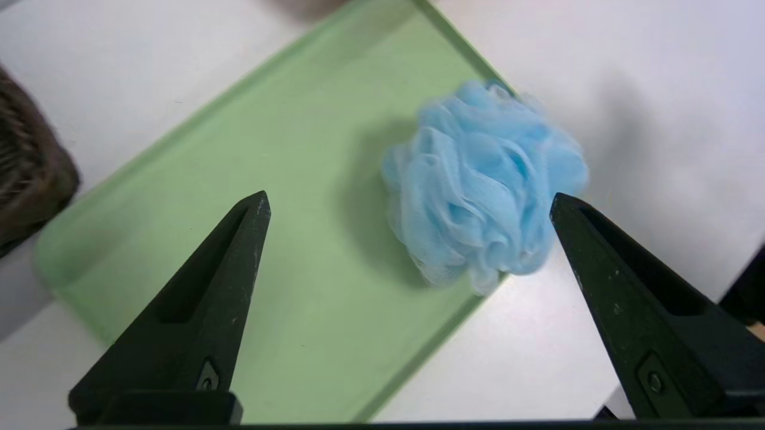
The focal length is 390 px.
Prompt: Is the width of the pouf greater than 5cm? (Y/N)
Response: Y

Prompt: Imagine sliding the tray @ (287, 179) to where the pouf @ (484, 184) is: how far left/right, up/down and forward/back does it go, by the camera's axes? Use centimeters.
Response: 13.8cm to the right, 1.2cm down, 9.1cm back

